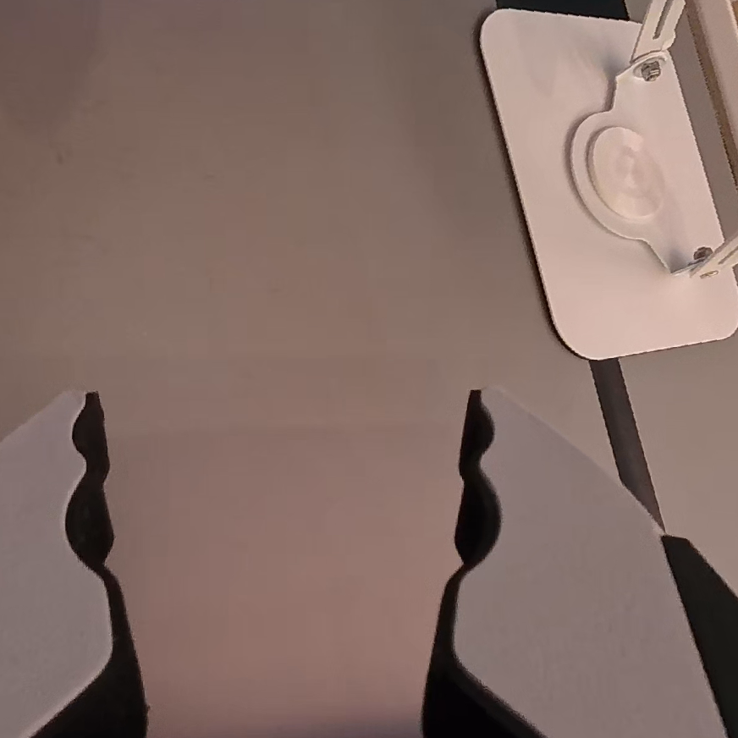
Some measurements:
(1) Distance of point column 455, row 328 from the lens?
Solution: About 0.387 meters.
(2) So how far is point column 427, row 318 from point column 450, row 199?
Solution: About 0.075 meters.
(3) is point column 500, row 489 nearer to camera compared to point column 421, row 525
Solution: Yep.
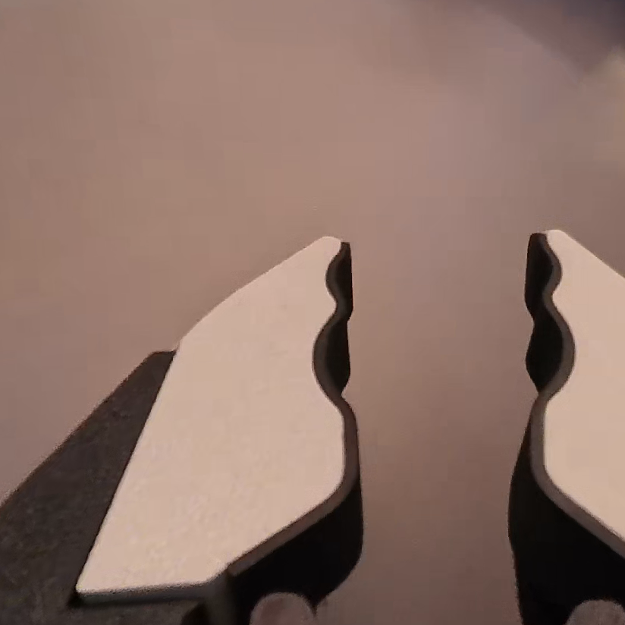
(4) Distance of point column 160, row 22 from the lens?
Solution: About 0.272 meters.
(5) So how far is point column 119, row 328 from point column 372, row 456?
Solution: About 0.085 meters.
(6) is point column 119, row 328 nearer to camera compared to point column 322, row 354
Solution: Nope.
